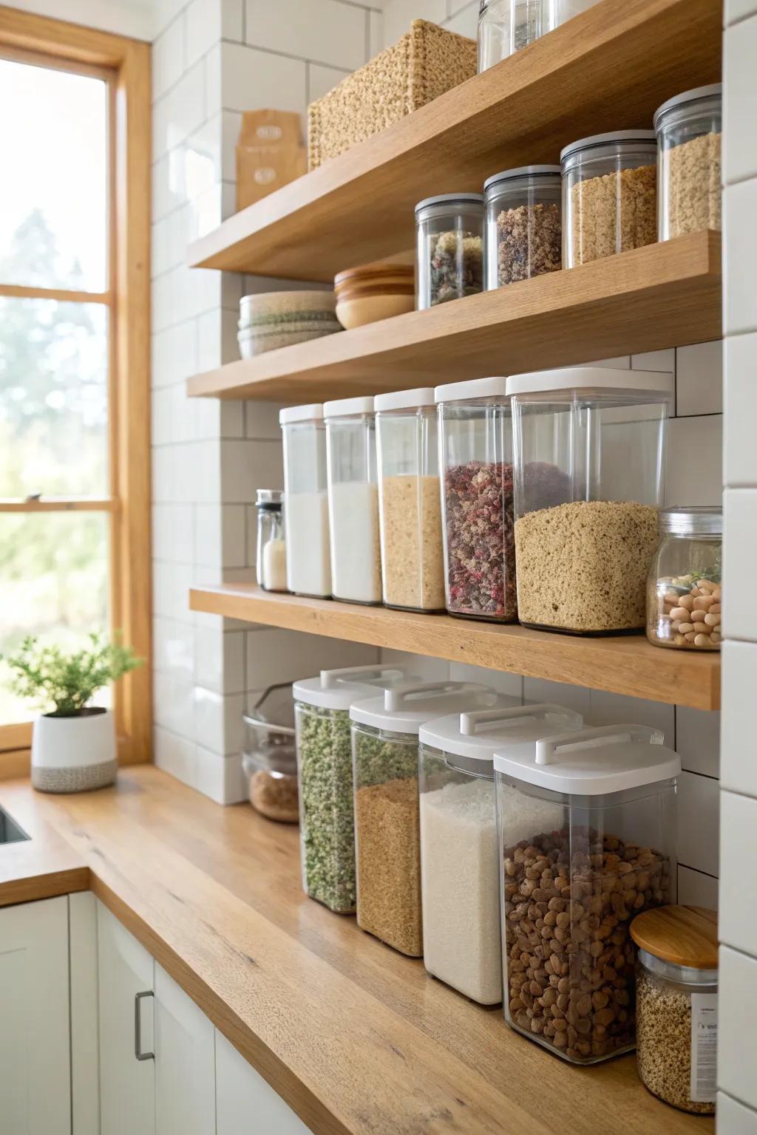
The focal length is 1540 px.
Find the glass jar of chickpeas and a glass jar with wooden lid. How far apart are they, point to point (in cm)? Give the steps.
Glass jar of chickpeas: pixel (687, 580), depth ≈ 123.2 cm
Glass jar with wooden lid: pixel (676, 1006), depth ≈ 126.8 cm
Difference across the image ≈ 35.0 cm
Depth difference = 126.8 - 123.2 = 3.6 cm
Straight-line distance = sqrt(difference across the image^2 + depth difference^2) = sqrt(35.0^2 + 3.6^2) = 35.2 cm
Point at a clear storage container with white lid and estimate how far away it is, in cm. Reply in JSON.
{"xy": [582, 878], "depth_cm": 131.2}
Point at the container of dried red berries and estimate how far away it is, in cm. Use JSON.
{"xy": [477, 499], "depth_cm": 141.3}
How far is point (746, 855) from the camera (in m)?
1.13
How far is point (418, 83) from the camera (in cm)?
153.8
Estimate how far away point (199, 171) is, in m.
2.09
